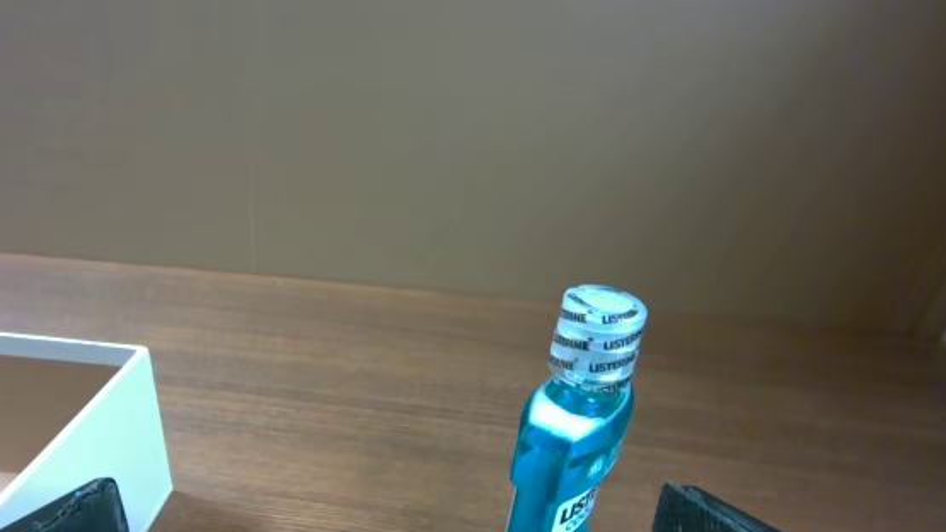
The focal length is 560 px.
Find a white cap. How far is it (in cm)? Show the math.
Pixel: (604, 314)
Edge pixels: (584, 386), (610, 289)
Span in the image = √((610 − 584)² + (386 − 289)²) = 100 px
Physical span ≈ 3.8 cm
Distance = focal length × physical span / span in the image = 560 × 3.8 / 100 = 21.3 cm
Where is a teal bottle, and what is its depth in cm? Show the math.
Pixel: (576, 411)
Edge pixels: (517, 441), (611, 470)
Span in the image = √((611 − 517)² + (470 − 441)²) = 98 px
Physical span ≈ 4.0 cm
Distance = focal length × physical span / span in the image = 560 × 4.0 / 98 = 22.9 cm
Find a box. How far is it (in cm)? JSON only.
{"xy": [9, 416], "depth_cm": 32.3}
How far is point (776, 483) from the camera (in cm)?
37.5
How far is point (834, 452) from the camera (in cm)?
40.7
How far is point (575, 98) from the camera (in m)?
0.53
